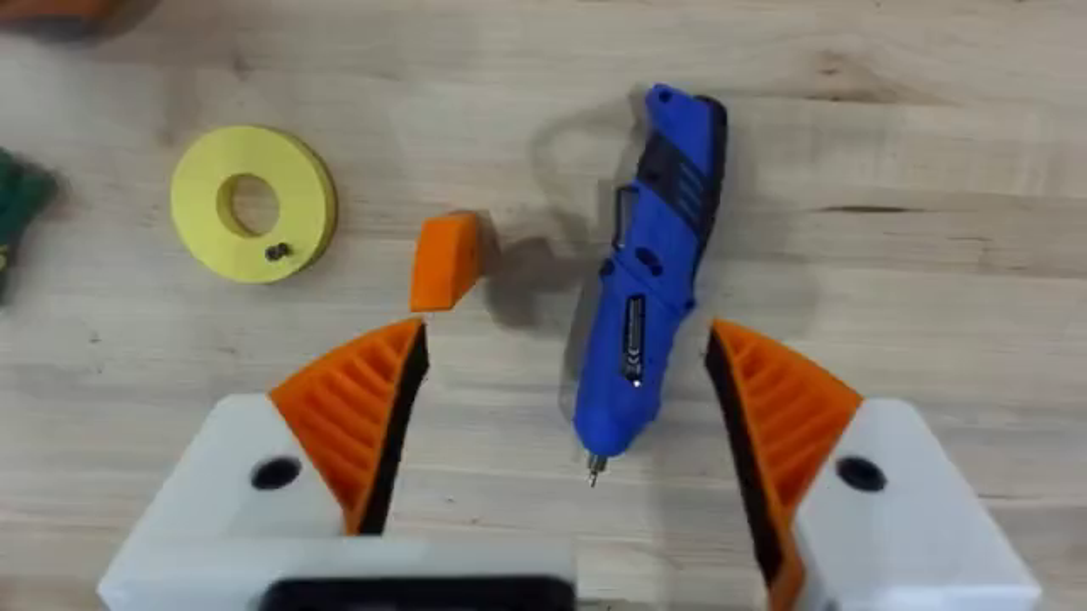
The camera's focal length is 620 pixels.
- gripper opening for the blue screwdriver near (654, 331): 0.052 meters
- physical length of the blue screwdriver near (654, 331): 0.221 meters
